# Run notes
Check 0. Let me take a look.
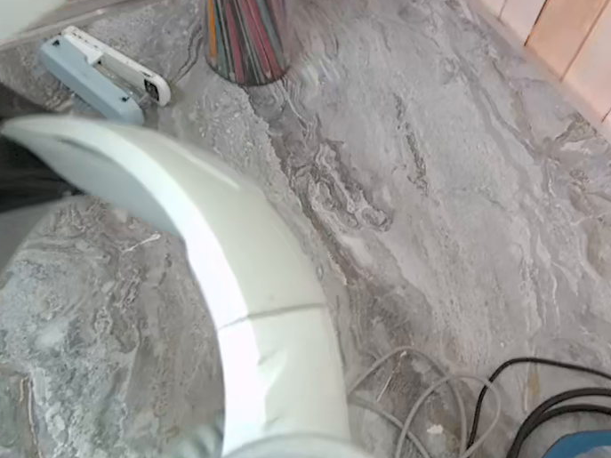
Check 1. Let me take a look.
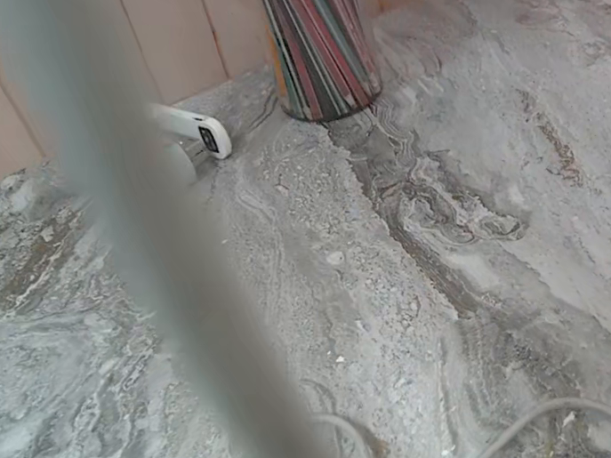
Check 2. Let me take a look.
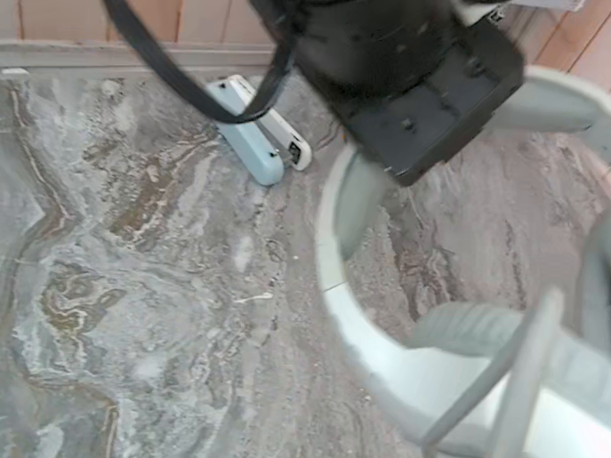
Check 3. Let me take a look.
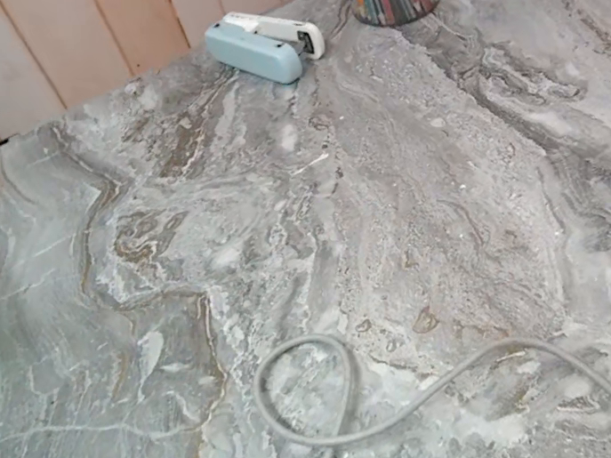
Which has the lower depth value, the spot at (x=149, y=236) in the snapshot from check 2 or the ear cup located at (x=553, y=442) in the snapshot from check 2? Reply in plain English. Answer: The ear cup located at (x=553, y=442) in the snapshot from check 2.
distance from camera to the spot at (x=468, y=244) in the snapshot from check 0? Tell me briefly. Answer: 0.539 metres, roughly.
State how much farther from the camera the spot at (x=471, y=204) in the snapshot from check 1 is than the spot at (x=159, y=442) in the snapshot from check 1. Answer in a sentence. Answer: It's 0.061 metres deeper.
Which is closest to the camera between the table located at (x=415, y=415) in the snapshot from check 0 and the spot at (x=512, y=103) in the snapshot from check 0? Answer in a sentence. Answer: I'd say the table located at (x=415, y=415) in the snapshot from check 0.
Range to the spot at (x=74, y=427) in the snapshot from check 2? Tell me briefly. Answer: Close to 0.403 metres.
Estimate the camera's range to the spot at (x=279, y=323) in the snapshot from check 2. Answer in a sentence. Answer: It's about 0.474 metres away.
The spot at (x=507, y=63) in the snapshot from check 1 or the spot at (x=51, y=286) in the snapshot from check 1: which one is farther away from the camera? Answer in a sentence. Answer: The spot at (x=507, y=63) in the snapshot from check 1 lies farther out.
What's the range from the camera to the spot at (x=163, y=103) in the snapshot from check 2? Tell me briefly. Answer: Depth: 0.573 metres.
